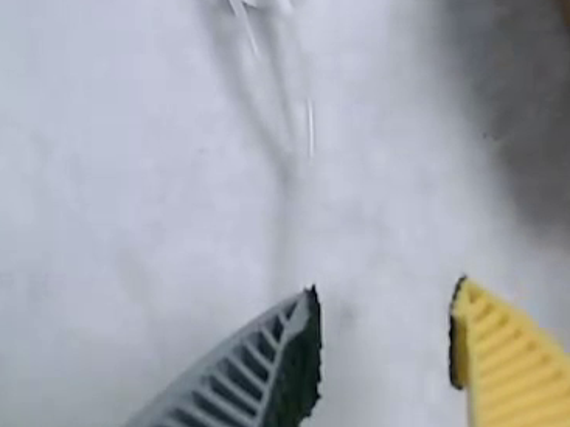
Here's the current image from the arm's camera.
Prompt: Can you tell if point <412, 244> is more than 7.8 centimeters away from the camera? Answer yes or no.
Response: Yes

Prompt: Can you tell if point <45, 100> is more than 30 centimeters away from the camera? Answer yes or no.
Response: No

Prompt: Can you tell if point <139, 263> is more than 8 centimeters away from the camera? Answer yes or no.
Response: Yes

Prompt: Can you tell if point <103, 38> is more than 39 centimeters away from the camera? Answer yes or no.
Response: No

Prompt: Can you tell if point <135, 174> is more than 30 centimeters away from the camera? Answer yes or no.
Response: No

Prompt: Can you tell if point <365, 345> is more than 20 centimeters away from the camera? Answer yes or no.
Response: No

